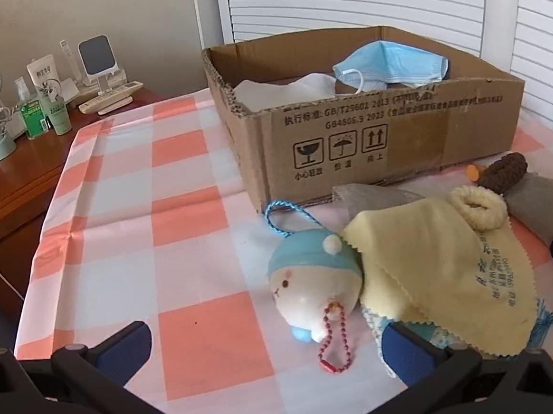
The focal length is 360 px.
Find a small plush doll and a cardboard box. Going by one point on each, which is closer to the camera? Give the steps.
Small plush doll: pixel (314, 270), depth ≈ 15.6 cm
Cardboard box: pixel (388, 135), depth ≈ 22.6 cm
Compare the depths: 15.6 < 22.6
Closer to the camera: small plush doll
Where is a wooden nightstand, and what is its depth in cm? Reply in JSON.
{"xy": [5, 199], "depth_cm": 43.0}
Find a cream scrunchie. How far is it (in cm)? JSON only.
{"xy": [491, 212], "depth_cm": 20.9}
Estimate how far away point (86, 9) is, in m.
0.66
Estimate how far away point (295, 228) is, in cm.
23.7
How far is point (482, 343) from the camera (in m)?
0.15
